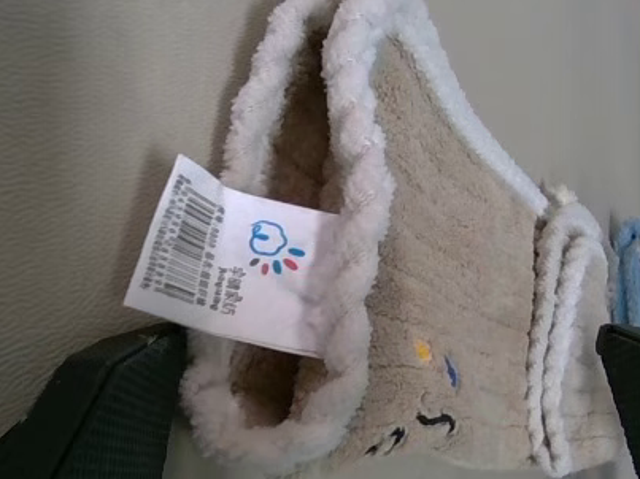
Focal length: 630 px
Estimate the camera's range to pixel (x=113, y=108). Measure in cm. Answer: 9.7 centimetres
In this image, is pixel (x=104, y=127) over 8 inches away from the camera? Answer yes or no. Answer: no
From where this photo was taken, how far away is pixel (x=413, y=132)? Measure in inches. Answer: 5.8 inches
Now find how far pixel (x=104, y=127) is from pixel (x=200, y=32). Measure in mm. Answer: 29 millimetres
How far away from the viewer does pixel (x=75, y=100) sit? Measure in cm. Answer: 9.2 centimetres
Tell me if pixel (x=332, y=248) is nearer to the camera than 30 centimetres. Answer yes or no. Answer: yes
